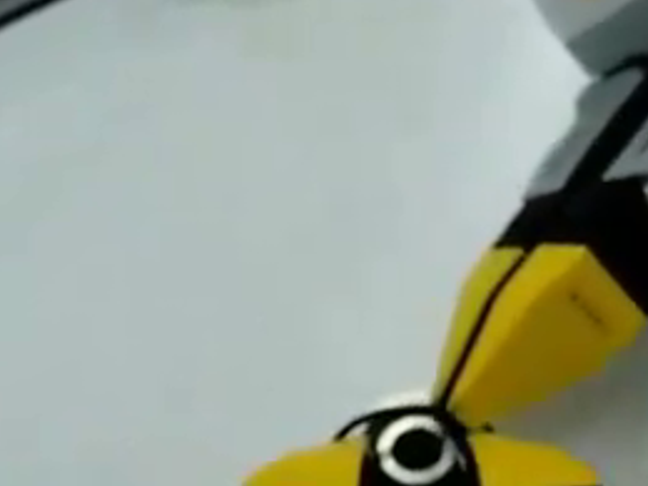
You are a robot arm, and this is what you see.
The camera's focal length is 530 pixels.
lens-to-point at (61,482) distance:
14.7 cm
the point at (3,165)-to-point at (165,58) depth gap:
12.1 cm
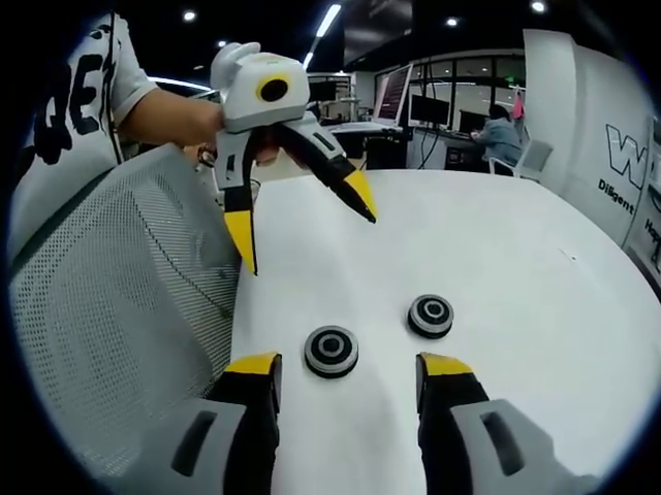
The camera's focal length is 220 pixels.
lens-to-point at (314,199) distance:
41.5 cm
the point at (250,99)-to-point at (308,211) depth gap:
24.5 cm
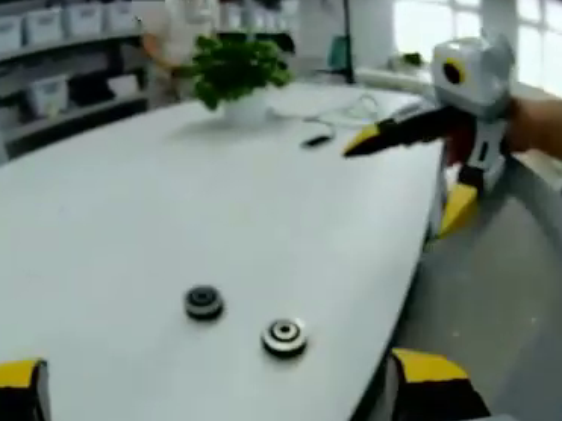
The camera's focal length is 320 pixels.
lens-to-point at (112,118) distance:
247.7 cm
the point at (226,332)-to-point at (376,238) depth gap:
15.5 cm
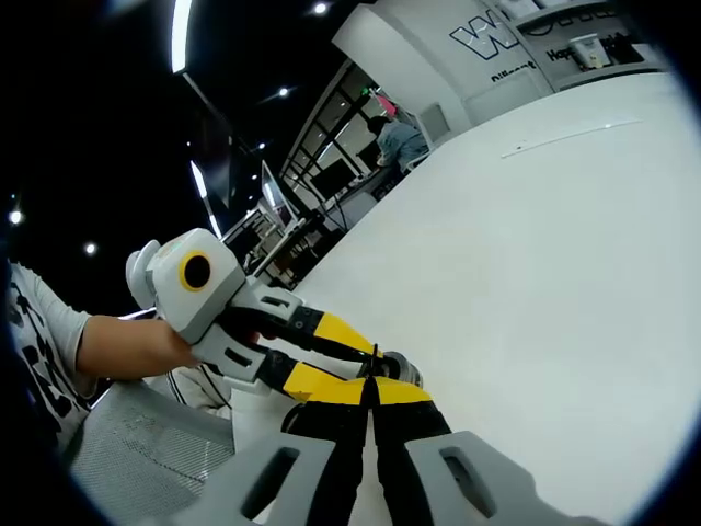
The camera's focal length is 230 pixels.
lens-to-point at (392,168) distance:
206.4 cm
